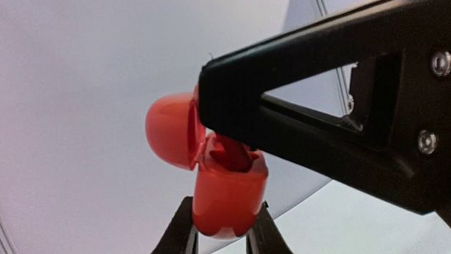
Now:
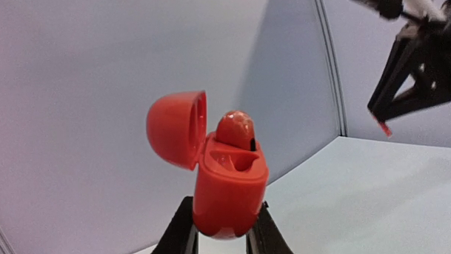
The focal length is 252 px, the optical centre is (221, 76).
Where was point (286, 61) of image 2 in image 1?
[299, 93]
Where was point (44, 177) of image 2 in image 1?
[62, 203]
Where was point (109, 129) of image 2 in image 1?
[128, 160]
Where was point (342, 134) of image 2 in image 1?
hidden
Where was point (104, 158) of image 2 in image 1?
[121, 188]
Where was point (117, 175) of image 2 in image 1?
[134, 204]
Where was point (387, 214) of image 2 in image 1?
[398, 240]
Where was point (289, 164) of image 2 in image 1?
[302, 194]
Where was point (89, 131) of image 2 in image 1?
[107, 161]
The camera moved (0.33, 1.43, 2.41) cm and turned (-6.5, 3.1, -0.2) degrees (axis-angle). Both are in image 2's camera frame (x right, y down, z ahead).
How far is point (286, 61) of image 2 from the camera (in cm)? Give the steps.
Same point in image 1: (299, 93)
Lens distortion: small
Corrected for the turn = (299, 93) rotated by (6.5, -3.1, 0.2) degrees = (284, 65)
Shift in y = 65 - 61 = 4 px, too small to triangulate
Depth ~ 80.9 cm
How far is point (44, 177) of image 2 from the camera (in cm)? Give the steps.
Same point in image 1: (62, 203)
Lens distortion: too large to triangulate
Depth ~ 43.9 cm
